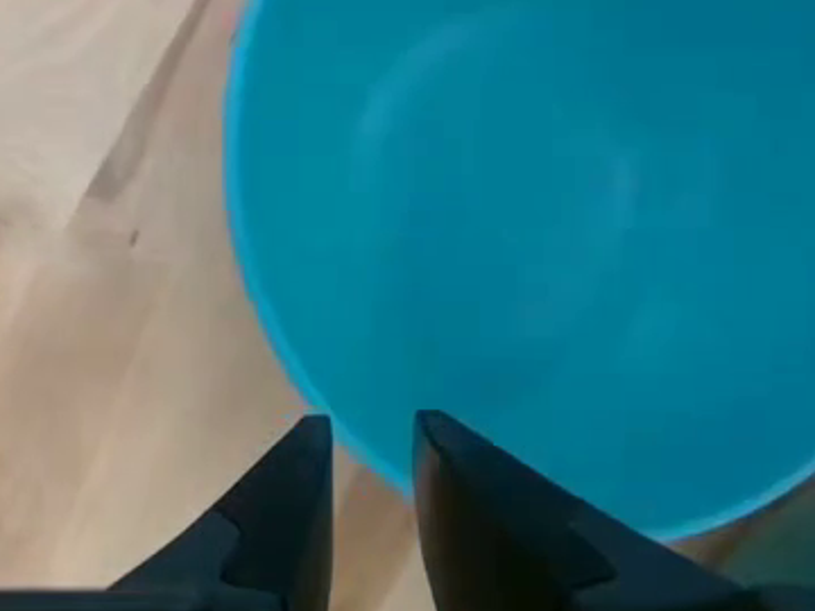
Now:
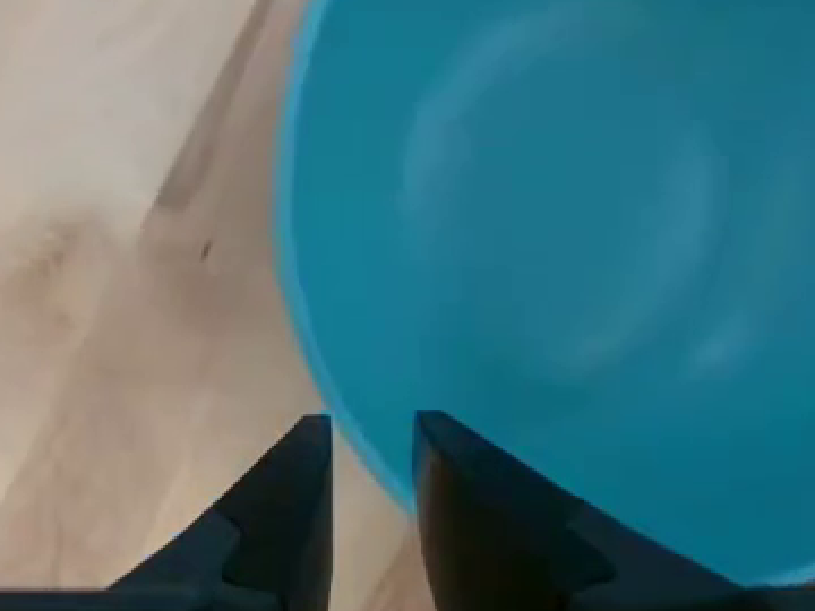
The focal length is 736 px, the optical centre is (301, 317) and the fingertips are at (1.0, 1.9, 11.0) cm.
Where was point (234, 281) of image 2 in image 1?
[160, 266]
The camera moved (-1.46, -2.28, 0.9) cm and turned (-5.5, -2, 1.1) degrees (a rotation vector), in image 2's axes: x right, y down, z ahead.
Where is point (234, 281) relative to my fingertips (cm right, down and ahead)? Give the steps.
In image 1: (160, 266)
Lens distortion: small
With the camera's turn undone = (160, 266) rotated by (5.5, 2, -1.1) degrees = (183, 197)
Shift in y = 197 - 281 = -84 px
Pixels from centre = 197 - 317 = -120 px
Depth = (focal length * move down - pixels from centre * move ahead) / shift = (736 * (-2.28) - (-120) * 0.9) / (-84) = (-1678.08 - (-108)) / (-84) = -1570.08 / (-84) = 18.7 cm
Right of the camera = (x - centre x) * depth / focal length = (234 - 301) * 18.7 / 736 = -1.7 cm
Down from the camera = (y - centre y) * depth / focal length = (281 - 317) * 18.7 / 736 = -0.9 cm
Offset = (right, down, depth) - fingertips = (-1.7, -0.9, 18.7) - (1.0, 1.9, 11.0) = (-2.7, -2.8, 7.7) cm
Would closing now pinch that exact spot? no
